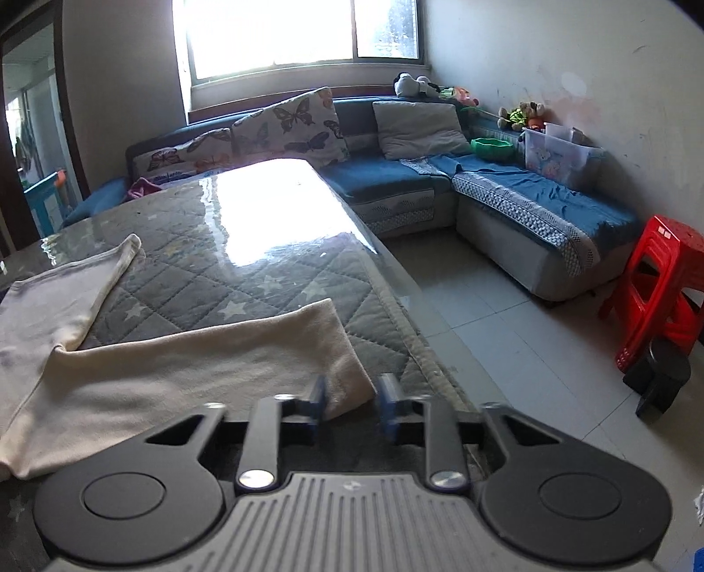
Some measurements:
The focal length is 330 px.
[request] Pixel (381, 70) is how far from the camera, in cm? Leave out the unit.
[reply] 229.8
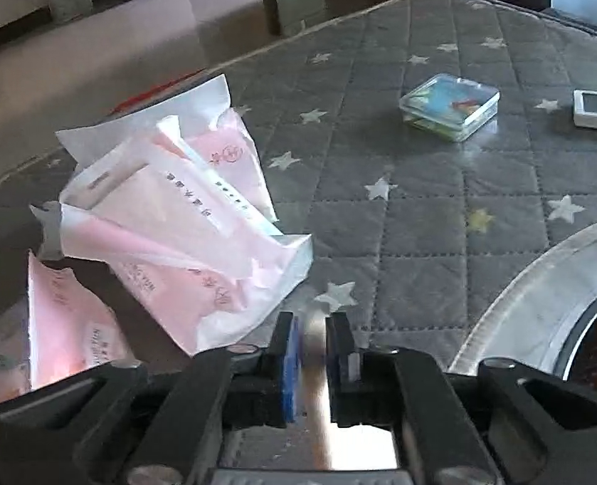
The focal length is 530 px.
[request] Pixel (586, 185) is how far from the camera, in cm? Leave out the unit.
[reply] 33.5
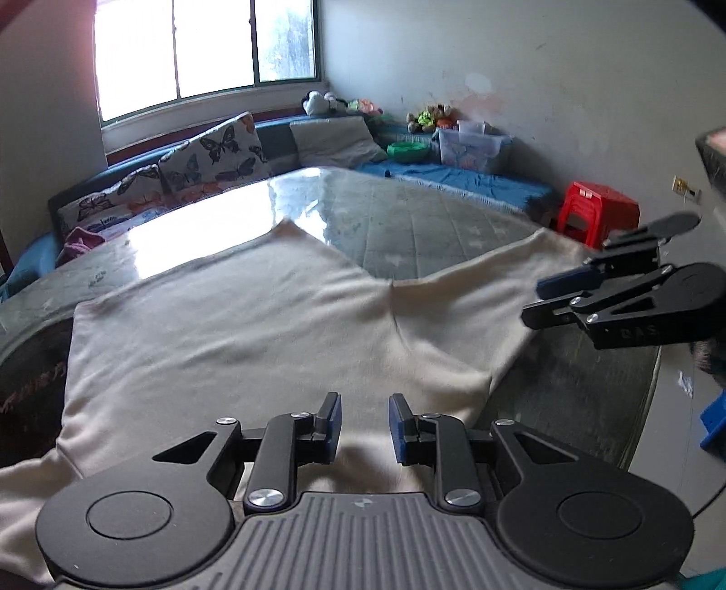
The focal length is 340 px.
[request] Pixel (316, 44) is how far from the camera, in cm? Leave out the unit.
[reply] 239.1
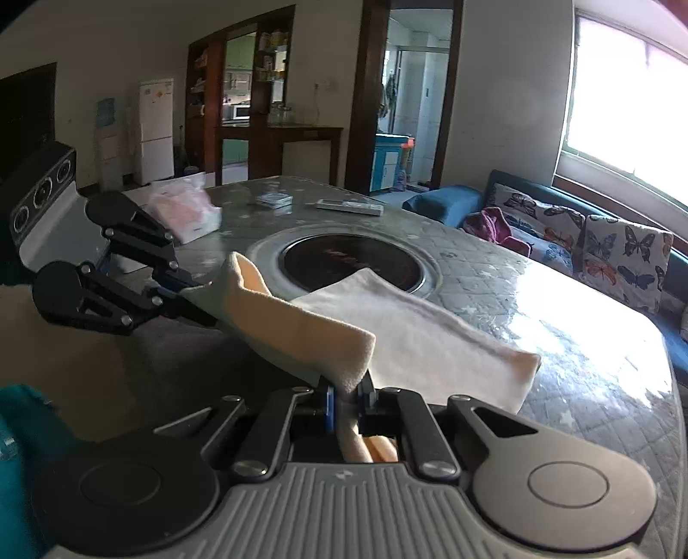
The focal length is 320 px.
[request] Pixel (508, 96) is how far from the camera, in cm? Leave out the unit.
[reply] 158.0
